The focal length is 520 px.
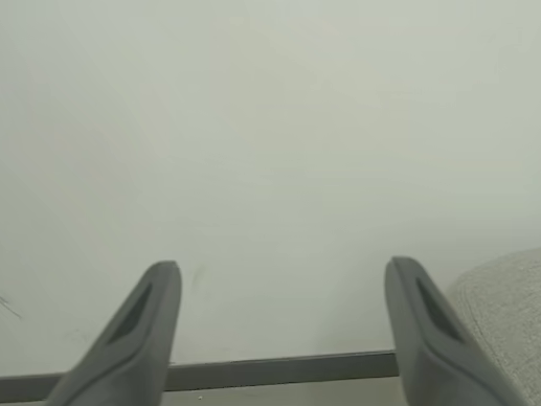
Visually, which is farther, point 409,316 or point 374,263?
point 374,263

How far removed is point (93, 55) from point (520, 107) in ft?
1.528

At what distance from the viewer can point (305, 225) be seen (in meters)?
0.655

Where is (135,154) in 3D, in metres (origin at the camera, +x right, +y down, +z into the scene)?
(-0.156, -0.056, 0.619)

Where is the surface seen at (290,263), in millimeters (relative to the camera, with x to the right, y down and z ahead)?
(27, 77, 675)

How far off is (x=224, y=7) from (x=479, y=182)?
348 millimetres

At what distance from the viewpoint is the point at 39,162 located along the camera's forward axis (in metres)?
0.621

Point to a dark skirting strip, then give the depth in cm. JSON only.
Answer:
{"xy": [267, 370], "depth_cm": 74.0}

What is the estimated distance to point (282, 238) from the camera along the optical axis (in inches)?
25.98

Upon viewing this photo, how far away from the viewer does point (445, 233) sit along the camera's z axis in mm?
659

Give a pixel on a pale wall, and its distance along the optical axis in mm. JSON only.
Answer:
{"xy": [256, 91], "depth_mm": 595}

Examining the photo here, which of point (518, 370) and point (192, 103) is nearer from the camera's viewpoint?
point (518, 370)

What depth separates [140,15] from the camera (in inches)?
22.32

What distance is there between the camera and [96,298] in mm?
692

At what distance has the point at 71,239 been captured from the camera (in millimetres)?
658

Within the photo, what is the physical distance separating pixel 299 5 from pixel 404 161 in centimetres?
20.4

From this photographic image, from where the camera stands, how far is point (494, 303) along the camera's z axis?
13.32 inches

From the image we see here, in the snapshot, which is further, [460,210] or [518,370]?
[460,210]

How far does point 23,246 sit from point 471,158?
0.561m
